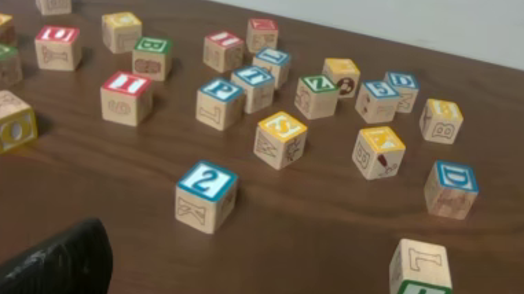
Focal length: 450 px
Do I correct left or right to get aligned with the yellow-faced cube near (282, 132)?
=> The yellow-faced cube near (282, 132)? left.
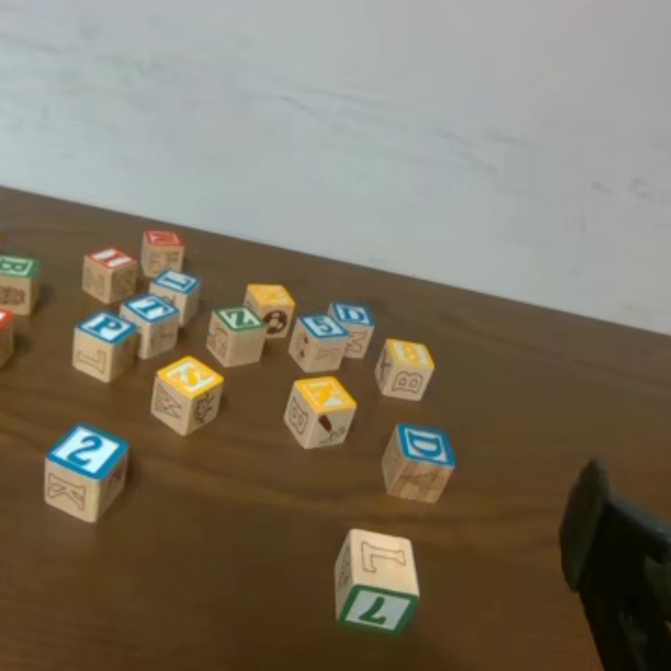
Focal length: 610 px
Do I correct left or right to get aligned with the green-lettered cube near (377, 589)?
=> The green-lettered cube near (377, 589)? right.
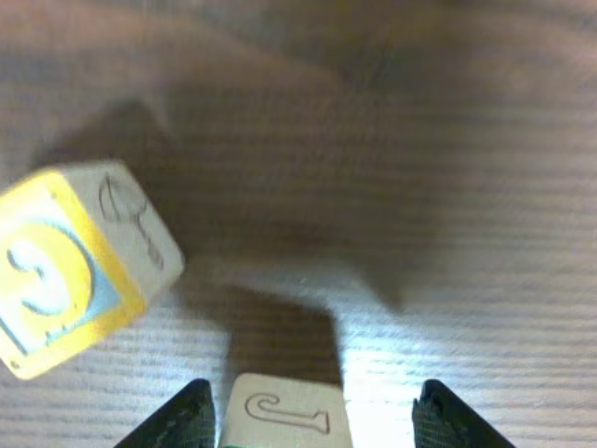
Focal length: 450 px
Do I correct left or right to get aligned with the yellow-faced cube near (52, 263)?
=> The yellow-faced cube near (52, 263)? left.
